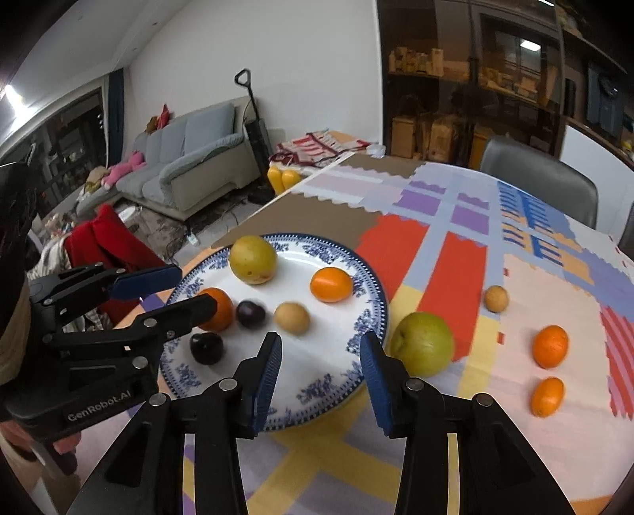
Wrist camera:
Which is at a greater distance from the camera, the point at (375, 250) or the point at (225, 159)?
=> The point at (225, 159) is deeper.
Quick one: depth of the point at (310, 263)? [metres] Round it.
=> It's about 0.26 metres away.
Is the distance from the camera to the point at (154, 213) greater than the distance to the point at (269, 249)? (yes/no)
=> Yes.
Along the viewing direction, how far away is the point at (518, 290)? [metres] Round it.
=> About 0.21 metres.
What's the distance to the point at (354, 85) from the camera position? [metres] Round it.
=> 1.15 metres.
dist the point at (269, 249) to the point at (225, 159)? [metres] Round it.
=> Estimated: 1.75 metres.
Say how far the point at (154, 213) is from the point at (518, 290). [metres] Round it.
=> 2.80 metres
